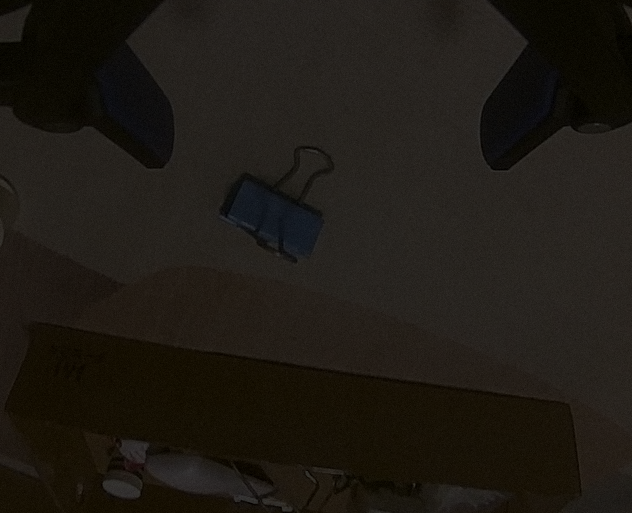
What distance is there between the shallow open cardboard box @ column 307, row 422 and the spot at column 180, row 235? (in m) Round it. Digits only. 0.12
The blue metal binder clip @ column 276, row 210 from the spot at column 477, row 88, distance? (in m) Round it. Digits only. 0.10
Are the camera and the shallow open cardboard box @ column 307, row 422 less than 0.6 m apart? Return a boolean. True
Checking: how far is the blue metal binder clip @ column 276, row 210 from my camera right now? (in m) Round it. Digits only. 0.27
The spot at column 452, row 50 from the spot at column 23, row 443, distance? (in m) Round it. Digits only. 0.32
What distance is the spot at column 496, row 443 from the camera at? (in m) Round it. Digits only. 0.34
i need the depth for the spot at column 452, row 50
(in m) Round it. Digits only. 0.22
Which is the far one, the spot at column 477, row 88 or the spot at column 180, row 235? spot at column 180, row 235
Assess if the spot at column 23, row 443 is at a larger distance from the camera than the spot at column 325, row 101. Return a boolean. True
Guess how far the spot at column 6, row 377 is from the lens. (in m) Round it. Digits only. 0.42
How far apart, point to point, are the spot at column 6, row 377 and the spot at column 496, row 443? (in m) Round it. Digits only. 0.34
